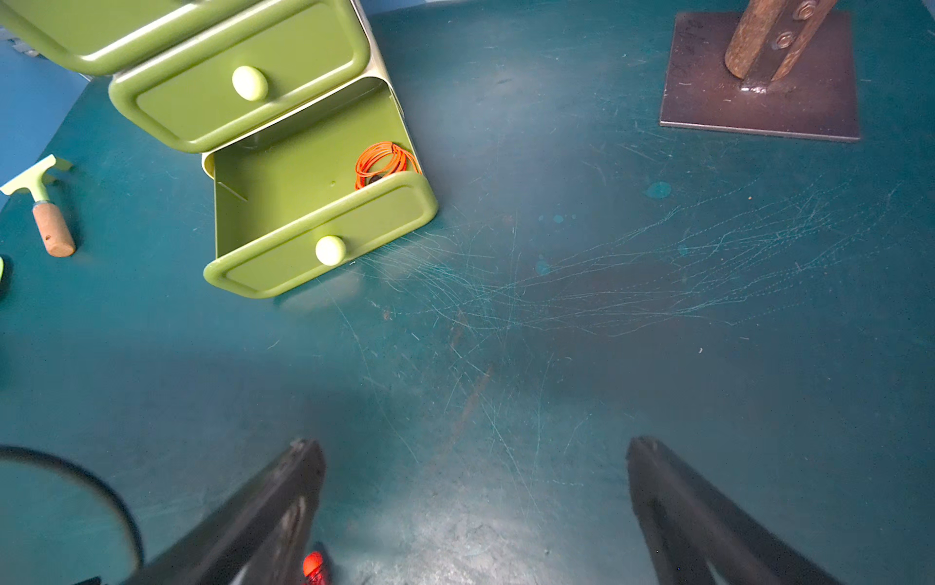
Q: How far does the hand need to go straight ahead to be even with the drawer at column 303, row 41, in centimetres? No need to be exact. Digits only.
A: 25
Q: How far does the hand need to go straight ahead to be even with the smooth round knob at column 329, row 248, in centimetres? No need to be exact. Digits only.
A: 20
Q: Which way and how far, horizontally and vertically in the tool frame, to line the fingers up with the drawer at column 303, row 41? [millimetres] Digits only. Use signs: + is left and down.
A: (+133, -129)
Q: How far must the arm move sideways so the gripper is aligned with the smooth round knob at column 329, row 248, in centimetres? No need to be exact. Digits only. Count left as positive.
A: +12
